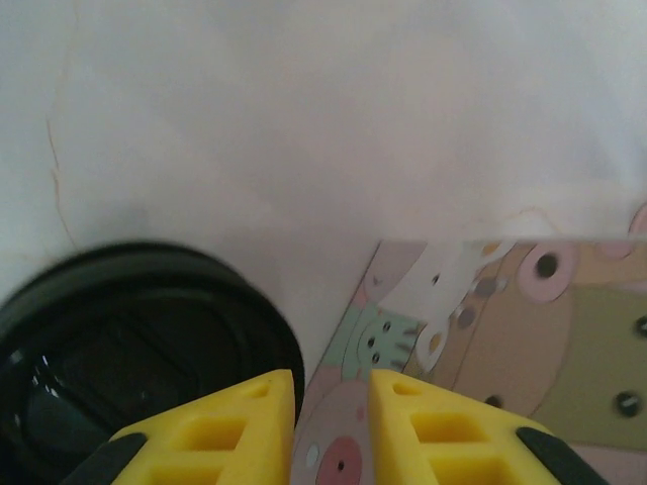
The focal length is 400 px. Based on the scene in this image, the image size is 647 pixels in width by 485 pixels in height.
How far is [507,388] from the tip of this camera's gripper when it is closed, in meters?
0.049

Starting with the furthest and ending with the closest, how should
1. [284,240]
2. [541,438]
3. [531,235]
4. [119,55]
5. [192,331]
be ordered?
[531,235] → [284,240] → [119,55] → [192,331] → [541,438]

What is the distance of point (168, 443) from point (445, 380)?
86 millimetres

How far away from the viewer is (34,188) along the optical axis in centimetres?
12.7

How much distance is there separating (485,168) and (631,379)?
158 mm

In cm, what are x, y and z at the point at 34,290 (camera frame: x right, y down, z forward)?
(-6.5, 1.1, 8.9)

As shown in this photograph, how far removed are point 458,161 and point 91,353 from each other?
0.191 m

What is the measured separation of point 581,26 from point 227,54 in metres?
0.255

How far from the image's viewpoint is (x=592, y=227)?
0.283 metres

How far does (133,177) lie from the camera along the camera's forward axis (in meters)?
0.141

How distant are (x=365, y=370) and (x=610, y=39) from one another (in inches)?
12.11

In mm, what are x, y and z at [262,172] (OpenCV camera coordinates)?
(-25, -29, 164)

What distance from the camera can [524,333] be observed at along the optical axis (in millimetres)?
109

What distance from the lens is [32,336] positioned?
0.083m

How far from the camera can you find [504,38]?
233 millimetres

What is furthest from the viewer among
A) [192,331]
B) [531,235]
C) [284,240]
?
[531,235]

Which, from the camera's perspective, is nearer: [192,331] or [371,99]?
[192,331]

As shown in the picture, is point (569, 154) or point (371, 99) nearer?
point (371, 99)

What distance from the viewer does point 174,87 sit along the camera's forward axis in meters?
0.146

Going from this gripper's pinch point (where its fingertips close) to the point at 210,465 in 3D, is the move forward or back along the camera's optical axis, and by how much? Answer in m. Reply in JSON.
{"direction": "back", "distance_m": 0.035}

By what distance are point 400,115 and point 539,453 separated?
0.551 ft

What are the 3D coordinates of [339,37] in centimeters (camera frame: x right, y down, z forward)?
(0.7, -9.3, 17.9)

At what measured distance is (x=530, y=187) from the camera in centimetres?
24.7

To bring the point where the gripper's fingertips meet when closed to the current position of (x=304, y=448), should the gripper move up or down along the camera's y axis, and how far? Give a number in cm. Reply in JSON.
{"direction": "down", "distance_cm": 4.8}

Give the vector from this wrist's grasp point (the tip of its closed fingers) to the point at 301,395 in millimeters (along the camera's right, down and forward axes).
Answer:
(-9, 14, 34)

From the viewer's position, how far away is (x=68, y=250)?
0.132m

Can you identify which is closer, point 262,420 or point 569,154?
point 262,420
